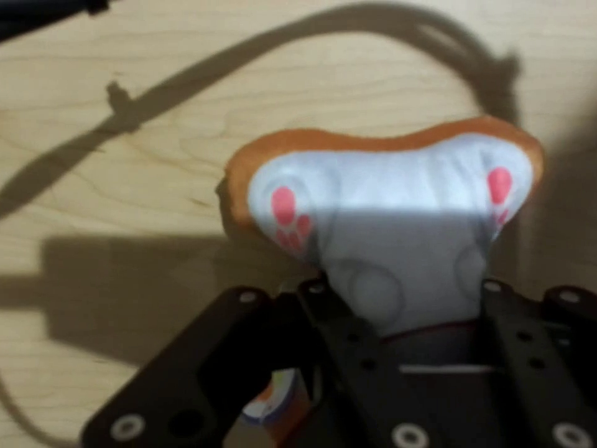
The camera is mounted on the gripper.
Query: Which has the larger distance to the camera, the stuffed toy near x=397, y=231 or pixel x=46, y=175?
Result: pixel x=46, y=175
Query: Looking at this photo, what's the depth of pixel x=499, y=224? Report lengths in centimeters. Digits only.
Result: 14.1
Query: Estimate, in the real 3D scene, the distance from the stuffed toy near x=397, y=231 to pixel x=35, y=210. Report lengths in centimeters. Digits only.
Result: 14.5
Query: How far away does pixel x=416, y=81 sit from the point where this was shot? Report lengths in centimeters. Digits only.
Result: 16.4
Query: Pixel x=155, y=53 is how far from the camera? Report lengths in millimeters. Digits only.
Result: 165
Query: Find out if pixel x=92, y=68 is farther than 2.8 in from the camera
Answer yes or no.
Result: Yes.
